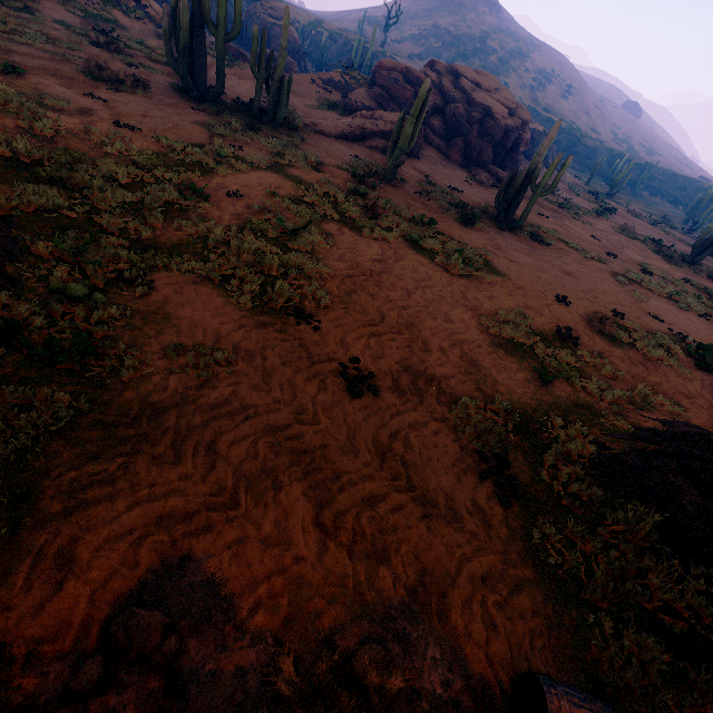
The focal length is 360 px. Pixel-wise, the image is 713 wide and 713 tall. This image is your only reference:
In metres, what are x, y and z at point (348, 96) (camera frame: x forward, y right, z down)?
(24.42, -0.57, -17.82)

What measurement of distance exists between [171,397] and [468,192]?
708 inches

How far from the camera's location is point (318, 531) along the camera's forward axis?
3381mm

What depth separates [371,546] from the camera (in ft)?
11.6

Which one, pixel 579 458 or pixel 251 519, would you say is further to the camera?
pixel 579 458

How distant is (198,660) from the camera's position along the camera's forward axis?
2412mm

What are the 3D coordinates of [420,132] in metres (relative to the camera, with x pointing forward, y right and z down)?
(19.94, 3.58, -12.55)

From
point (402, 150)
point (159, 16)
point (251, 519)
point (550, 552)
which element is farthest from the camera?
point (159, 16)

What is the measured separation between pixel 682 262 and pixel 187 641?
28.1 meters

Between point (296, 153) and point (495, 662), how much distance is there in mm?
14689

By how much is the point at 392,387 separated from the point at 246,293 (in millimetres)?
2908

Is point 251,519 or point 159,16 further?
point 159,16

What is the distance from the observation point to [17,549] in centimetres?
258

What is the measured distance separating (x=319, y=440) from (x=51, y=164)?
26.5ft

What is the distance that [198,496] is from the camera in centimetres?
342

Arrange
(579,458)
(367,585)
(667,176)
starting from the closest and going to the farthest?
(367,585), (579,458), (667,176)

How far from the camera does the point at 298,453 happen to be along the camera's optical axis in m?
4.10

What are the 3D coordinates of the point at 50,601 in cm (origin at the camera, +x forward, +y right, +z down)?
(245, -210, 168)

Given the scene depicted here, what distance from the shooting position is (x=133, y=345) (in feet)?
14.9

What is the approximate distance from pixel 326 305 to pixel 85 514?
15.0ft

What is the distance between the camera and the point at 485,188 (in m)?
19.9

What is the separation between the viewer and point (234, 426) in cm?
413
